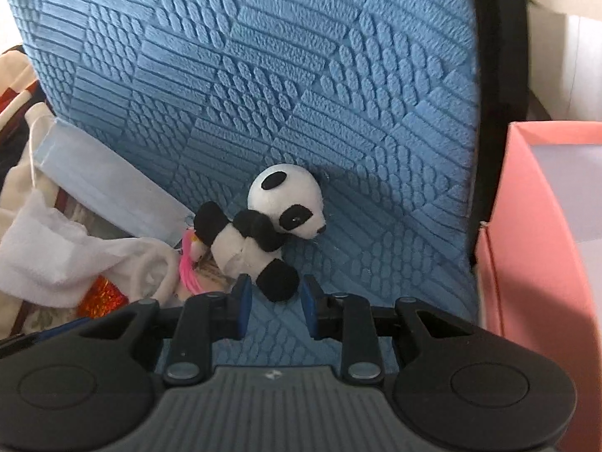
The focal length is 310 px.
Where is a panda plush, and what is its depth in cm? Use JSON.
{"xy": [284, 203], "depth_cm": 21.2}
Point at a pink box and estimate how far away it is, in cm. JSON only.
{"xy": [529, 300], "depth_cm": 10.9}
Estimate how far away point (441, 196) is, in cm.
19.5
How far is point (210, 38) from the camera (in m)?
0.17
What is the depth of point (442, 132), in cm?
16.4
